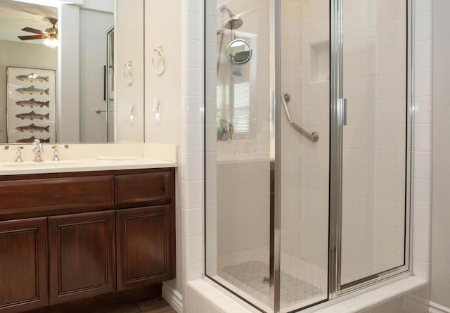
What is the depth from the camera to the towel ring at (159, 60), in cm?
217.8
